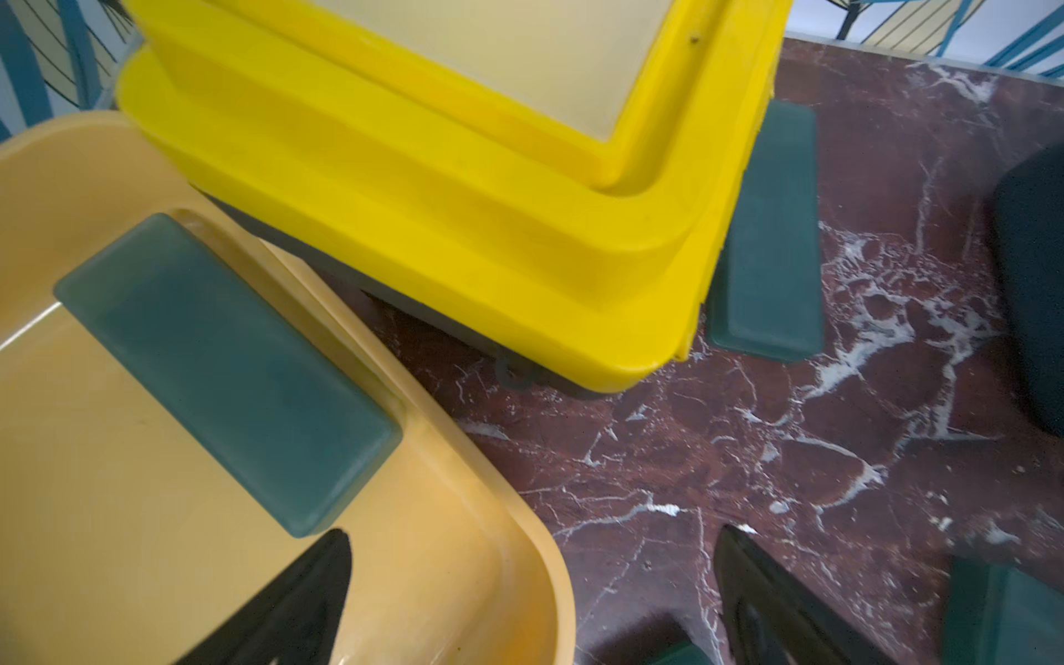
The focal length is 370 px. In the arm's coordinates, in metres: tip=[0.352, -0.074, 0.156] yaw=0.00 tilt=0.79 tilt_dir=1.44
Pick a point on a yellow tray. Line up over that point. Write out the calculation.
Yellow tray: pixel (142, 546)
Going straight down, the gripper lands at: (508, 506)
Gap right in the picture ≈ -0.194 m
Gap up in the picture ≈ -0.024 m
Picture right, in the arm's axes = (cos(yaw), sin(yaw)) = (cos(0.00), sin(0.00)) = (1.000, 0.000)
Picture up, in the arm's axes = (-sin(yaw), cos(yaw)) = (0.000, 1.000)
Move = gap right × picture right + gap up × picture up = -0.194 × (1.000, 0.000) + (-0.024) × (0.000, 1.000) = (-0.194, -0.024) m
New position = tip + move = (0.352, -0.074) + (-0.194, -0.024) = (0.158, -0.098) m
Length of the move = √((-0.194)² + (-0.024)²) = 0.195 m
Lined up before the move (within 0.02 m)? 0.195 ≥ 0.02, so no
